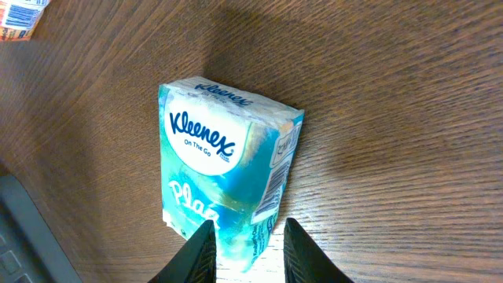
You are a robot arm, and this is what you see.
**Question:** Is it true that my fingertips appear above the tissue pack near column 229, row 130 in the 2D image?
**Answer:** no

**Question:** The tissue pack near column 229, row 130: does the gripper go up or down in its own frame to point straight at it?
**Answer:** up

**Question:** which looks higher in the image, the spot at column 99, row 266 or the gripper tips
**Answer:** the gripper tips

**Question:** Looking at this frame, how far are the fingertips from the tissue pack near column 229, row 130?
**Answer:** 4.0 cm

